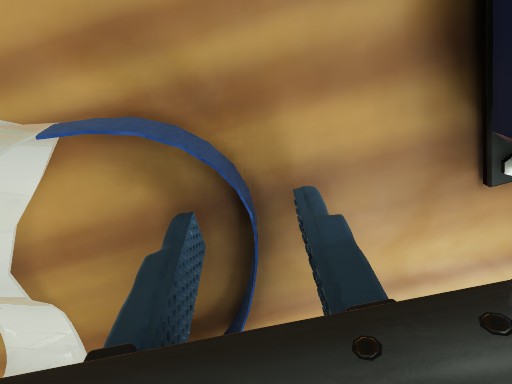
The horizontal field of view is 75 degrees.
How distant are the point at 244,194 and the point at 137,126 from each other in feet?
0.173

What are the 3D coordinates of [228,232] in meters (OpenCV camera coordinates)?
(-0.015, 0.022, 0.179)

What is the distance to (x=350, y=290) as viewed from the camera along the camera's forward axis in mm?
84

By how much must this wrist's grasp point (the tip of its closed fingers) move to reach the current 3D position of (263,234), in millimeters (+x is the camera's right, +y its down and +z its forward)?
(8, 11, 28)

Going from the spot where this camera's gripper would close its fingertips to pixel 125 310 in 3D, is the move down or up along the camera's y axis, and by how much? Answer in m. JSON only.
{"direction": "down", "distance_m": 0.022}

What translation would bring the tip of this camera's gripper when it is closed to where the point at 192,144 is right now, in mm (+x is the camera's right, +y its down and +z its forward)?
(-21, -31, -20)

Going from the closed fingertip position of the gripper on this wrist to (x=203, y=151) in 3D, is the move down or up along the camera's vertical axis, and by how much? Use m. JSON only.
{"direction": "up", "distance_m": 0.028}

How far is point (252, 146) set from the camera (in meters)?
0.160

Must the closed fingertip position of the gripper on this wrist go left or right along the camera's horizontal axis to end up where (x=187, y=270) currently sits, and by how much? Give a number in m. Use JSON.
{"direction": "left", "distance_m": 0.021}

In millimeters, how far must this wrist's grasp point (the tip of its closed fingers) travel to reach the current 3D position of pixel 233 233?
30

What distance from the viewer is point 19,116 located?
0.150 meters

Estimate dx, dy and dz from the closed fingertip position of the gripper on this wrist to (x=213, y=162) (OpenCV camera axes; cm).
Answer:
(-1.3, -2.4, -2.0)

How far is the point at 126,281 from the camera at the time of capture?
190 millimetres

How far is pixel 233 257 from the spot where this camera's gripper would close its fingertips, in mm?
42

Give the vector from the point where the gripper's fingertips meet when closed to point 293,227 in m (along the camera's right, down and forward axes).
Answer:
(0.024, 0.007, 0.027)

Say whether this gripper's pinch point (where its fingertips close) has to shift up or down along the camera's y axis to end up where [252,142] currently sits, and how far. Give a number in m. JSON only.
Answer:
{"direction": "up", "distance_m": 0.036}

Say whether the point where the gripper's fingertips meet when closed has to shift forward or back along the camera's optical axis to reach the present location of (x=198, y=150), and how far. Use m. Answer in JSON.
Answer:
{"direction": "back", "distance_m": 0.021}

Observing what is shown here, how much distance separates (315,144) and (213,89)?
54 millimetres

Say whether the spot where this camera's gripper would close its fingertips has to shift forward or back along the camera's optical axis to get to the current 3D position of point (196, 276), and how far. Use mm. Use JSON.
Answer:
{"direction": "back", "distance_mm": 20}
